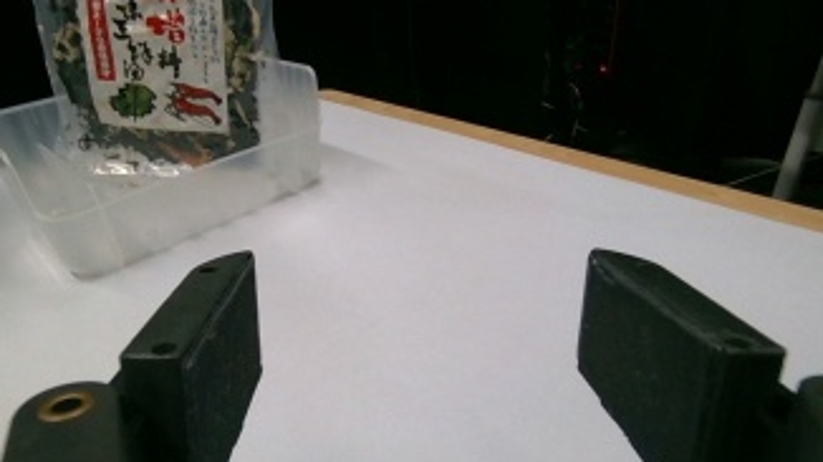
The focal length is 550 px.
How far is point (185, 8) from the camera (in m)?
0.388
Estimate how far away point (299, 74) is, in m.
0.459
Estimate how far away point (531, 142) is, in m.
0.561
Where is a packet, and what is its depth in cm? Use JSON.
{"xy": [152, 16], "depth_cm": 38.6}
